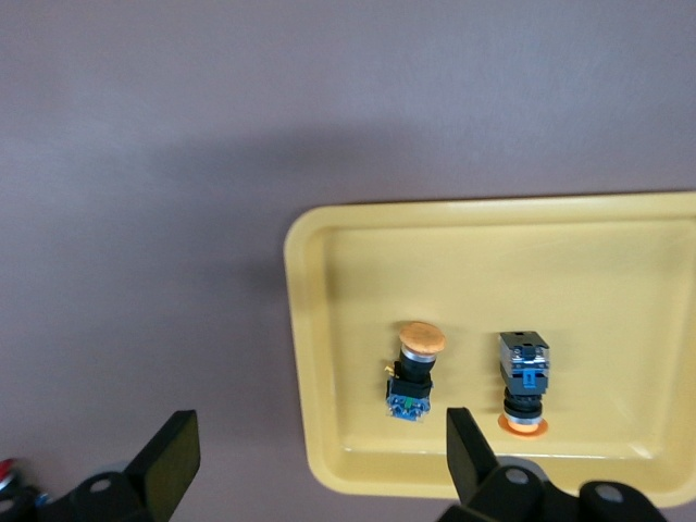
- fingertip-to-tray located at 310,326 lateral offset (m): left: 0.020
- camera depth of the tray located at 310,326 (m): 0.344
